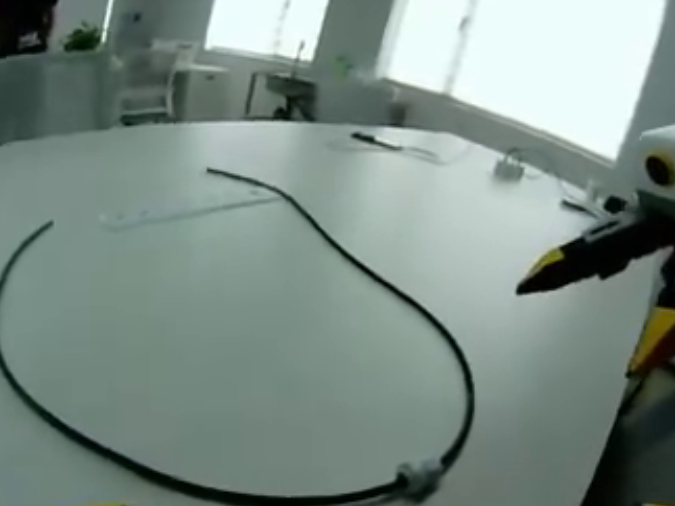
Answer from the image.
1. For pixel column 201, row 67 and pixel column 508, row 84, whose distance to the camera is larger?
pixel column 201, row 67
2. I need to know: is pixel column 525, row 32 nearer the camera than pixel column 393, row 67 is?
yes
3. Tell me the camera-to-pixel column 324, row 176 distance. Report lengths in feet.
3.0
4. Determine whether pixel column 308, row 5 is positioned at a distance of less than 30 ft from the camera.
yes
